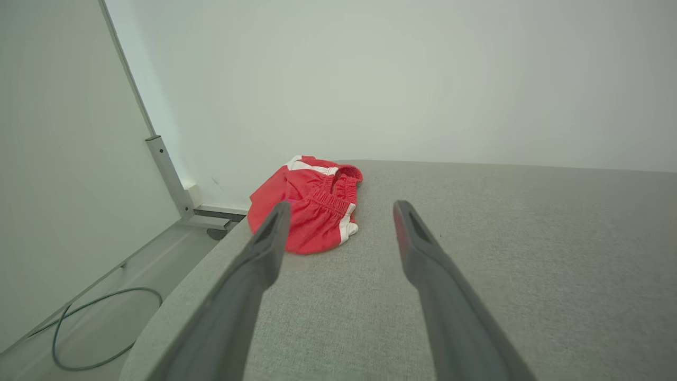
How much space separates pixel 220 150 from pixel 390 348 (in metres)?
0.858

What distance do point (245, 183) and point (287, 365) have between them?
0.783 metres

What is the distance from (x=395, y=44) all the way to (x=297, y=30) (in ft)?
0.814

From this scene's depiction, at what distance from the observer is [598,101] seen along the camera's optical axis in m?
0.527

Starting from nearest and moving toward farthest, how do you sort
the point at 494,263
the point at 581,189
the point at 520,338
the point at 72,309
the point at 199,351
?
the point at 199,351, the point at 520,338, the point at 494,263, the point at 581,189, the point at 72,309

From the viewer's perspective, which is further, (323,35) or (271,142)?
(271,142)

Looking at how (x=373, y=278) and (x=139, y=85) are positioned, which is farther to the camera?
(x=139, y=85)

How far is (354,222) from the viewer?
1.139 ft

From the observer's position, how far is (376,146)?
718mm

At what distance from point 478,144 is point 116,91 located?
0.983 meters

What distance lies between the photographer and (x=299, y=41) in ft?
2.119

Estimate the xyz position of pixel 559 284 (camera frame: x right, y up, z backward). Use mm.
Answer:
(211, -79, -236)

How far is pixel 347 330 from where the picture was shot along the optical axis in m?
0.232

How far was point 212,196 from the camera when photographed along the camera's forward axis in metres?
0.996

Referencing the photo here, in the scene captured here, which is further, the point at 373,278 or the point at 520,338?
the point at 373,278

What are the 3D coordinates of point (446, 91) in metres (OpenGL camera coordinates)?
(0.258, 0.264, -0.607)

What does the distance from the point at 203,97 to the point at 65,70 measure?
324mm

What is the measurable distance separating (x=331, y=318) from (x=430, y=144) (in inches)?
22.15

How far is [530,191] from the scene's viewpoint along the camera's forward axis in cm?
37.1

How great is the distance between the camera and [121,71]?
0.689 m

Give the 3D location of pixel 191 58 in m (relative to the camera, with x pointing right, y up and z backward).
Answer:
(-0.440, 0.429, -0.747)

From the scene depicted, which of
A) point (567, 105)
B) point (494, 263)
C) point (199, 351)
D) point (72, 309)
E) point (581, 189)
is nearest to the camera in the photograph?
point (199, 351)

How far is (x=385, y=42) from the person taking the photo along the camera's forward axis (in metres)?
0.596
